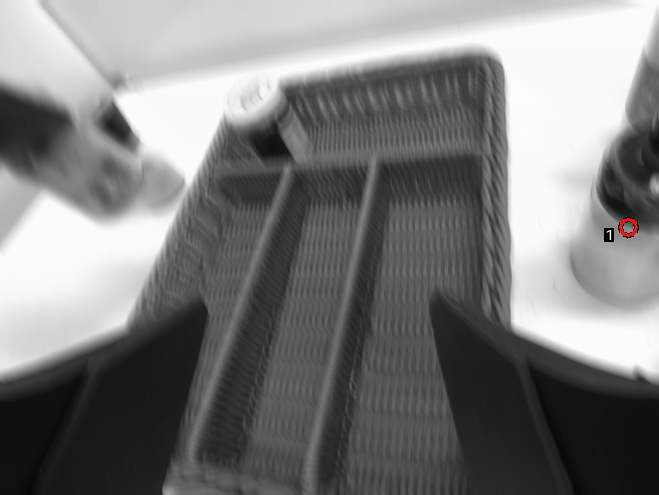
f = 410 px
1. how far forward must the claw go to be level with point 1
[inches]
2.7in.
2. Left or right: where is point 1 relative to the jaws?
Right.
